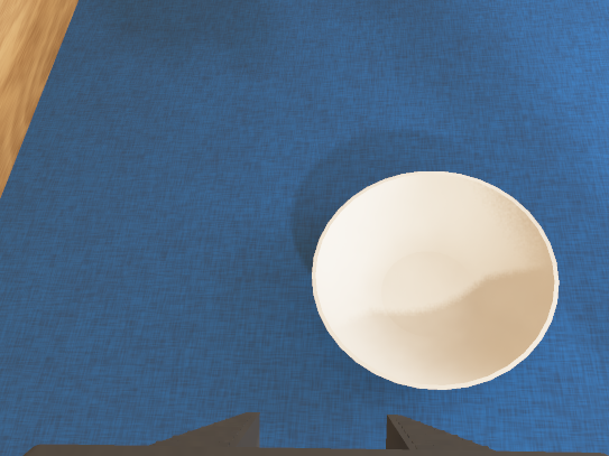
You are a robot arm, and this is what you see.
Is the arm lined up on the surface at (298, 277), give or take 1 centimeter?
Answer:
no
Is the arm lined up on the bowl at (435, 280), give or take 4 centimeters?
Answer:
no
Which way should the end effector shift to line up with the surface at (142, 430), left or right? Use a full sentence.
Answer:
For alignment with the surface at (142, 430), the direction of travel is left.
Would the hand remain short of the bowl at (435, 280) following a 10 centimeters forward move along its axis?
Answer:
yes
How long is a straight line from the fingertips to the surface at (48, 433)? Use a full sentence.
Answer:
The Euclidean distance from the gripper fingertips to the surface at (48, 433) is 33.2 centimeters.
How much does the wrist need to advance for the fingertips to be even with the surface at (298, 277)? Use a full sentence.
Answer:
The forward distance from the fingertips along the tool axis to the surface at (298, 277) is 27.9 centimeters.
